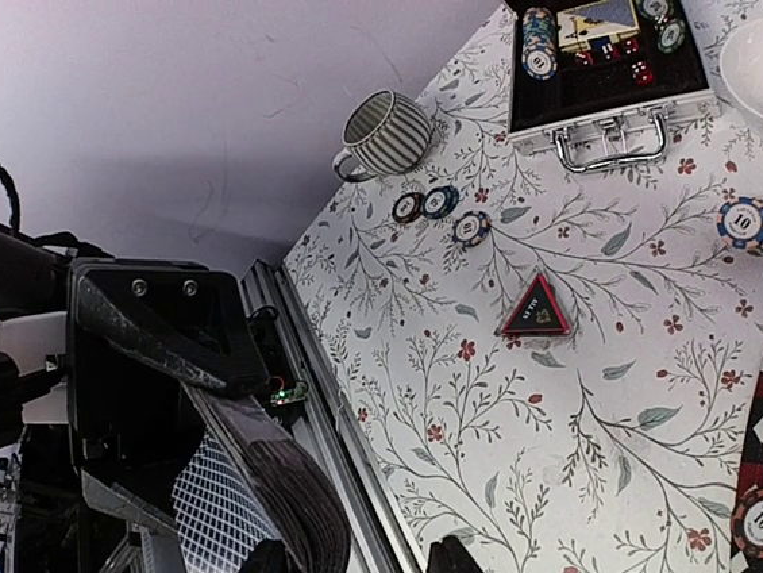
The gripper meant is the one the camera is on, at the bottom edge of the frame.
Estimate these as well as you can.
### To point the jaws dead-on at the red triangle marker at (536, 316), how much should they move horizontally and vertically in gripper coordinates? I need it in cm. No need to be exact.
You'd move 15 cm to the right and 6 cm down.

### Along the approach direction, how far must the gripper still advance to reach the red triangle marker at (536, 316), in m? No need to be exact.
That'd be 0.25 m.

